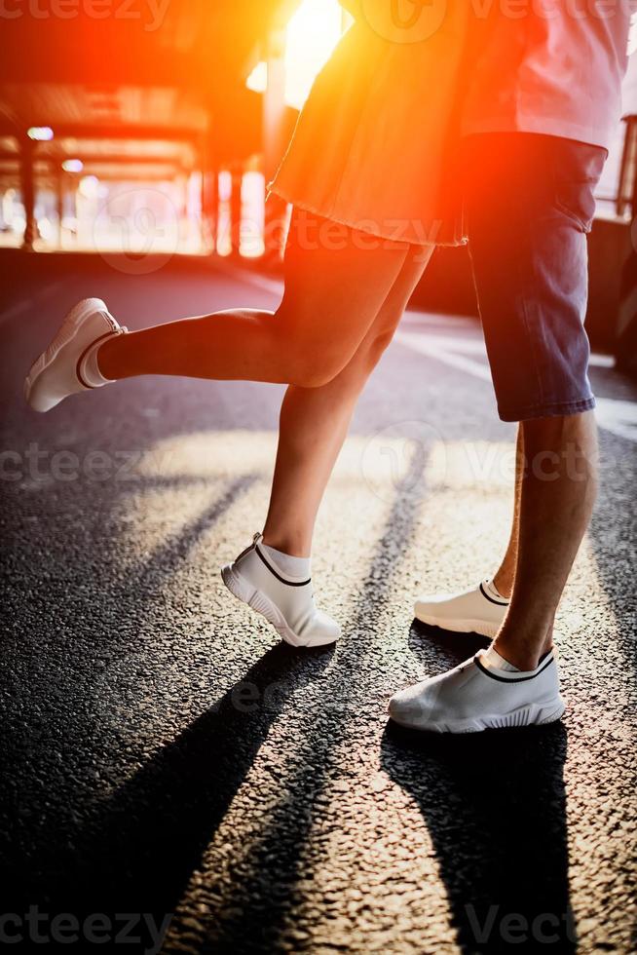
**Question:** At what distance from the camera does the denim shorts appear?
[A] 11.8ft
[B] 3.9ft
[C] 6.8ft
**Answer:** C

